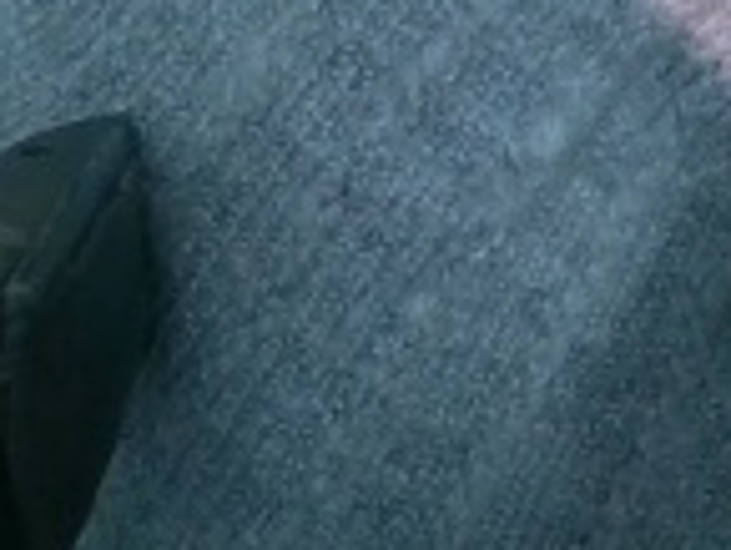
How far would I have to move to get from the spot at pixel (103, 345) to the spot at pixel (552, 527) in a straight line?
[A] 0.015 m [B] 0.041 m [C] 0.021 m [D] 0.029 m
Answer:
[B]
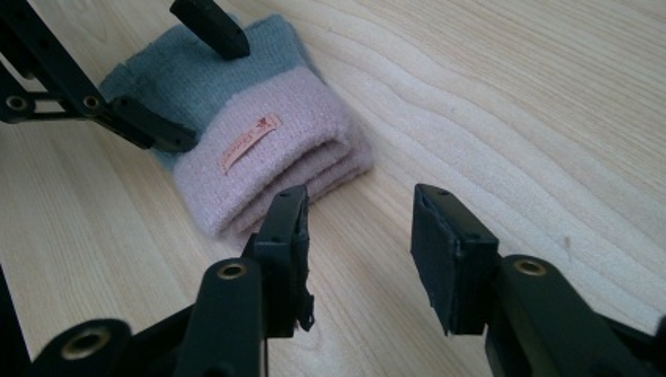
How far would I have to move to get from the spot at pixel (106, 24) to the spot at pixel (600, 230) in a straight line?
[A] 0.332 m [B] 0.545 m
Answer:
[A]
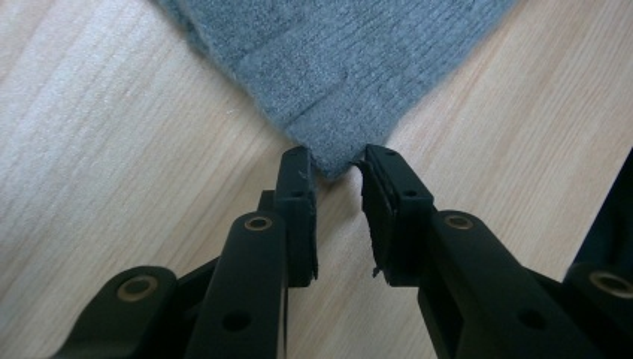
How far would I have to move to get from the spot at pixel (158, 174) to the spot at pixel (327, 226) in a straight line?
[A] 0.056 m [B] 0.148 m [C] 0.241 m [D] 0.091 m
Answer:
[A]
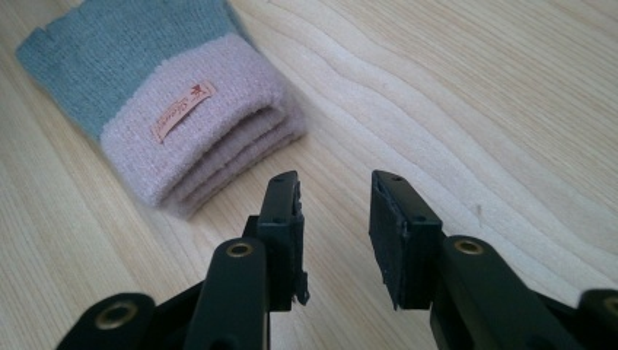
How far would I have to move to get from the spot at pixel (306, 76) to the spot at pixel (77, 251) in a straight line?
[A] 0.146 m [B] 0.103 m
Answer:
[A]
